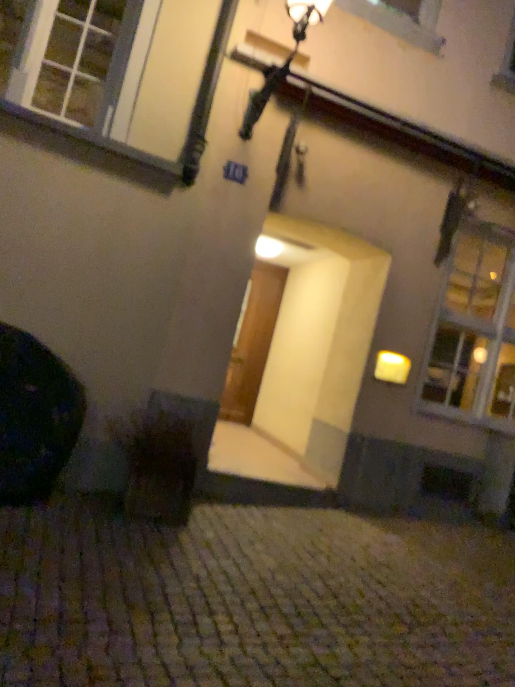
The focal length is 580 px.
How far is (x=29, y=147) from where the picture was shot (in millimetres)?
4578

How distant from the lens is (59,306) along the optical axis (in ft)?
15.5

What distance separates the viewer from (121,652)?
2.54m

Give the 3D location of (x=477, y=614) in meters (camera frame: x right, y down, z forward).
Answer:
(1.41, 1.78, 3.69)

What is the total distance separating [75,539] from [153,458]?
935mm

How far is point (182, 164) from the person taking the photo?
4926 mm

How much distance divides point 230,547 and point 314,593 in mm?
719

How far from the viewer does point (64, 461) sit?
4465mm

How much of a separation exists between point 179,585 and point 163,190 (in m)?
3.15

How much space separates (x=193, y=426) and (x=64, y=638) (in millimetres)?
2084

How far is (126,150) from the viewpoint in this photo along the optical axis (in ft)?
15.9

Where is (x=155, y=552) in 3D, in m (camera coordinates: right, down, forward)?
(-0.65, 1.40, 3.72)

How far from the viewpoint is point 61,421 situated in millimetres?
4352

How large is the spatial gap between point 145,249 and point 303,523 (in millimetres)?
2637

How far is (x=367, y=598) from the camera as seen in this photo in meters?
3.58

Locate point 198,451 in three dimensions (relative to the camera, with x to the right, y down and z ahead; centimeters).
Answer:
(-46, 91, 458)

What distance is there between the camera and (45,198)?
4.65 metres
